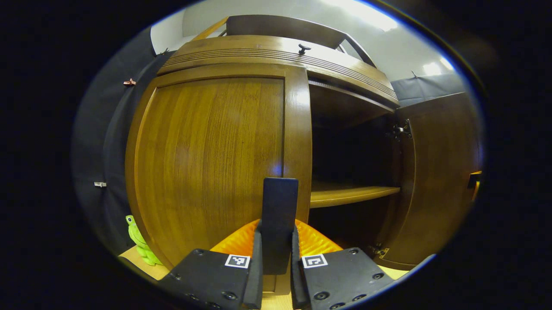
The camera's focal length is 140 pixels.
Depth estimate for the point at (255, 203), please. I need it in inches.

5.7

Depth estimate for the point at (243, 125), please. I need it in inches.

5.8

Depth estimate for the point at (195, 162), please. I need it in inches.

5.4

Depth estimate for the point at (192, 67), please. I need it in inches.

6.0

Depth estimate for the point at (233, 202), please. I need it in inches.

5.6

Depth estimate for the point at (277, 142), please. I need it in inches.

6.0

